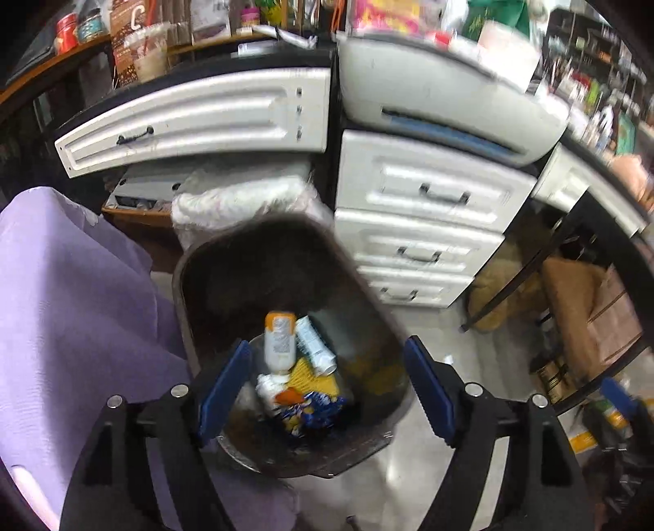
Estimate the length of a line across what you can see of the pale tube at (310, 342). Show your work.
True size ≈ 13.2 cm
Edge pixels: (297, 320), (331, 374)
Apparent size = √((331 − 297)² + (374 − 320)²) = 64 px
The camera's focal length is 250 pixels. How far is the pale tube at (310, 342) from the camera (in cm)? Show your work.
Distance from the camera = focal length × true size / apparent size = 250 × 13.2 / 64 = 51.6 cm
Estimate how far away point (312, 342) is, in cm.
49.0
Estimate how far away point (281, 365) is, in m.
0.453
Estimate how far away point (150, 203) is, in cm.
54.9
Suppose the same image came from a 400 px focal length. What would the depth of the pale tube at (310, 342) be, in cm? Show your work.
Distance from the camera = focal length × true size / apparent size = 400 × 13.2 / 64 = 82.5 cm
